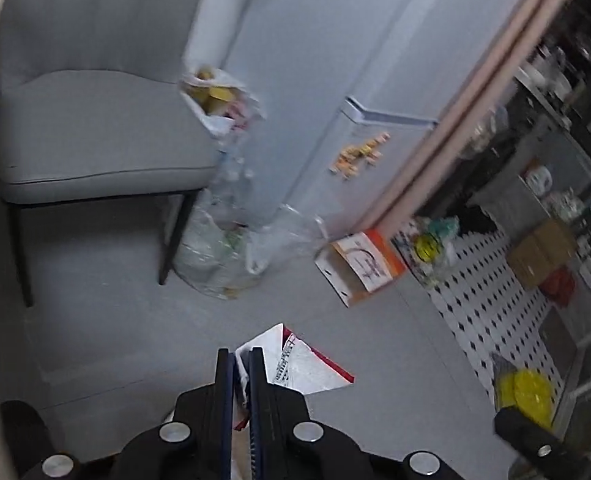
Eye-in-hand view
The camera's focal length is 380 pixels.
sensor-to-spot at (462, 400) distance (millimeters) = 1251
the spot at (250, 136) depth estimate (millimeters) = 1110
the spot at (403, 211) depth (millimeters) = 1339
camera-to-spot at (68, 219) distance (millimeters) = 944
the spot at (202, 403) depth from viewpoint (millimeters) = 85
farthest of the spot at (198, 69) and the spot at (488, 299) = spot at (488, 299)
the spot at (488, 299) distance from the spot at (462, 400) (millimeters) = 724
